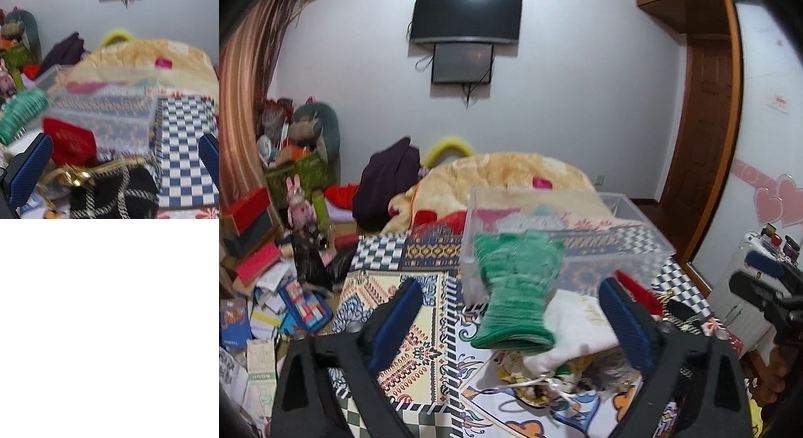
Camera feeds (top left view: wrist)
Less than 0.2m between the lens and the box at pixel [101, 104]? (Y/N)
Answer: N
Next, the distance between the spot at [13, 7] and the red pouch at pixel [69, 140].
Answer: 2.131m
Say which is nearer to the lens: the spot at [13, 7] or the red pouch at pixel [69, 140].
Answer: the red pouch at pixel [69, 140]
